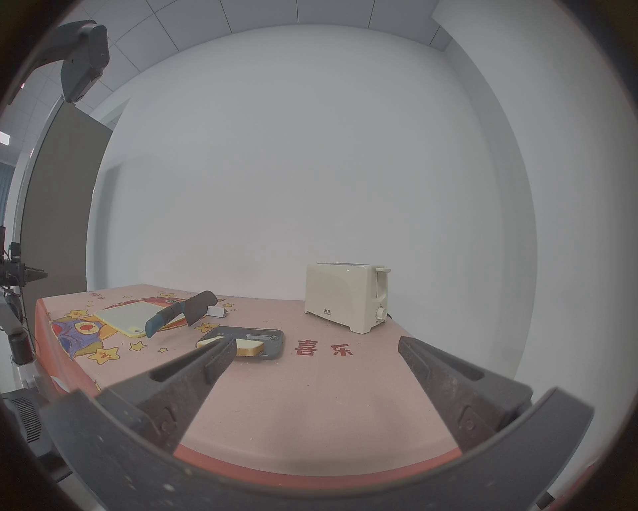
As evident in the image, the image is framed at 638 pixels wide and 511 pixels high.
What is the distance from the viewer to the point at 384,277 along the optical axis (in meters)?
0.433

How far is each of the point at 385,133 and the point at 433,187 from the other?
0.351 m

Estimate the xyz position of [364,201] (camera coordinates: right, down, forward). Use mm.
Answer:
(193, -224, 699)

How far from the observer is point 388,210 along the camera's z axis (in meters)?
0.696

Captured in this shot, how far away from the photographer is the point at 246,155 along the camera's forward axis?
27.31 inches

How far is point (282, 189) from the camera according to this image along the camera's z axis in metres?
0.699

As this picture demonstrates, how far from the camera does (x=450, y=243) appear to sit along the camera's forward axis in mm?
684

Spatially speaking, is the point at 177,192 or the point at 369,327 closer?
the point at 369,327

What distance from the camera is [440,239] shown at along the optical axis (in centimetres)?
68.6

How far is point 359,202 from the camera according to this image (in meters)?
0.699

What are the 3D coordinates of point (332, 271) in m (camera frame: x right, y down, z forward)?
(0.037, 0.045, 0.449)

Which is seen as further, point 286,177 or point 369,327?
point 286,177

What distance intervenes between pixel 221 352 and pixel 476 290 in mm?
1038

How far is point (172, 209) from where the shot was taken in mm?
686

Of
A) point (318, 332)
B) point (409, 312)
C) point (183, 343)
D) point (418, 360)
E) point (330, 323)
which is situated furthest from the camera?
point (409, 312)

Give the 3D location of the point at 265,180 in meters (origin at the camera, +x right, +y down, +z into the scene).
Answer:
(-0.232, -0.323, 0.698)

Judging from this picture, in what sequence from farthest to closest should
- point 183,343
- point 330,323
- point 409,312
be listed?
point 409,312 > point 330,323 > point 183,343

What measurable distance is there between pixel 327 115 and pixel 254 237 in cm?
68.4

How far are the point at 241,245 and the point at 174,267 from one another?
1.264 ft

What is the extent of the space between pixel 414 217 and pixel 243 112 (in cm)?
99.6

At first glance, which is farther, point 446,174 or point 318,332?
point 446,174

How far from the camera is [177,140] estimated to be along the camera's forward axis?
692mm

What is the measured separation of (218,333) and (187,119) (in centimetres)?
118.2
